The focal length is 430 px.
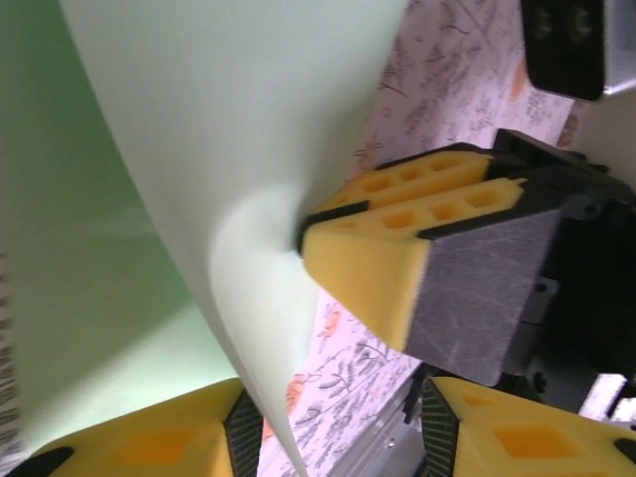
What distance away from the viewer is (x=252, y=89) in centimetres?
9.5

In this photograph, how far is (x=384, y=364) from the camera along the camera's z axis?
28.8 centimetres

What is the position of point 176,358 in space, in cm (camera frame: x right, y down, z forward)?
(-3.6, 3.1, 11.2)

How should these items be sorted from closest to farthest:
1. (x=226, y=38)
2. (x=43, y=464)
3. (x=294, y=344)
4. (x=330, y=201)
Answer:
(x=43, y=464) → (x=226, y=38) → (x=330, y=201) → (x=294, y=344)

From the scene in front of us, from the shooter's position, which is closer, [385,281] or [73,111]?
[73,111]

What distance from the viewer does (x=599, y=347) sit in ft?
0.382

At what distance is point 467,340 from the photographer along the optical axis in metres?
0.119

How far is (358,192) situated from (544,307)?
6.6cm

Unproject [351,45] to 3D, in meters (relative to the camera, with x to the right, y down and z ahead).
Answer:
(0.009, -0.053, 0.119)

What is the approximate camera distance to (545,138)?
479 mm

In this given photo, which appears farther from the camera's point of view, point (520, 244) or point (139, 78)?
point (520, 244)

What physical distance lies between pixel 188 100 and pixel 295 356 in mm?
112

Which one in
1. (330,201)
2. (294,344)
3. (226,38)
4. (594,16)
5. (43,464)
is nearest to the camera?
(43,464)

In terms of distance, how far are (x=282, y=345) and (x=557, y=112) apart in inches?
18.49

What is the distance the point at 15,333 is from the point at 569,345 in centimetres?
13.6

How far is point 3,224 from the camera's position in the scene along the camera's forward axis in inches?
2.63

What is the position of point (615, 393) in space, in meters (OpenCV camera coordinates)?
(0.083, 0.043, 0.117)

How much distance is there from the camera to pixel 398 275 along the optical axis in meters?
0.109

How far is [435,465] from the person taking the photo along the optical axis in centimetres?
8.5

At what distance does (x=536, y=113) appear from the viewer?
1.254 ft

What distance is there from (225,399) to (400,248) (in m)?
0.053

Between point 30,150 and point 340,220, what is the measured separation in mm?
78

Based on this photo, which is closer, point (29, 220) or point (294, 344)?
point (29, 220)
